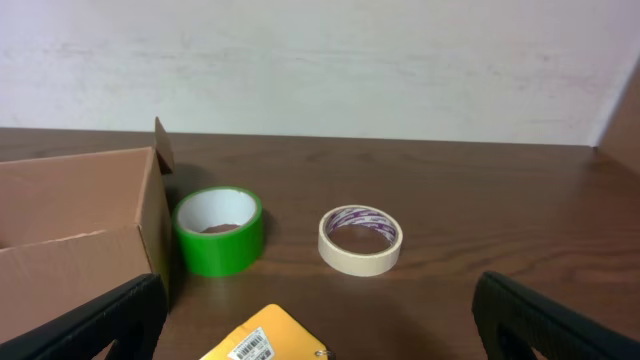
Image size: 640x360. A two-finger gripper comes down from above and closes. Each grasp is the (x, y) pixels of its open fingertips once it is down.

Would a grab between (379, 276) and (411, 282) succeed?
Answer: No

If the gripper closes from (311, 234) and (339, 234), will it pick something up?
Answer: Yes

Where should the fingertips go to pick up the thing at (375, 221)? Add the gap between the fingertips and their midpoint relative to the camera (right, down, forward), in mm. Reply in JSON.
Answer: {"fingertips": [[381, 245], [409, 250]], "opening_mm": 31, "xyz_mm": [85, 75, 352]}

